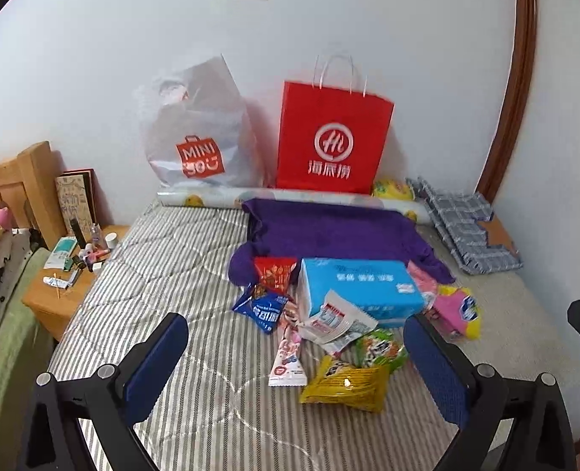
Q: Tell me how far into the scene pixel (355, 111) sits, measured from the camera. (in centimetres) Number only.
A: 48.9
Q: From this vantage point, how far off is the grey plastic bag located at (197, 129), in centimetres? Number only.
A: 45.3
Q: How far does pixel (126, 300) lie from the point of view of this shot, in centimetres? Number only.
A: 30.7
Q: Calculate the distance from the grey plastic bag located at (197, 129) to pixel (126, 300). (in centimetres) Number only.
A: 33.4
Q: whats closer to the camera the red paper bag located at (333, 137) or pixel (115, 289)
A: pixel (115, 289)
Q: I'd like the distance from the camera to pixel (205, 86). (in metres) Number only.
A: 0.396
